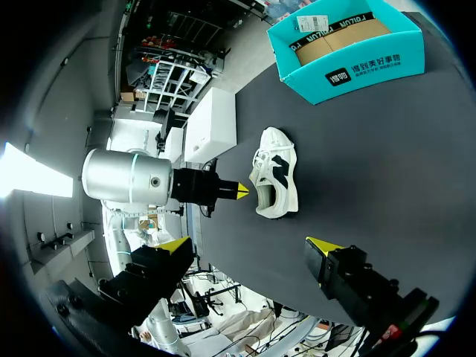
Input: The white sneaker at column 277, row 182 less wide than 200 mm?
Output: Yes
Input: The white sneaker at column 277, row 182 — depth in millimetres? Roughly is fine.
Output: 417
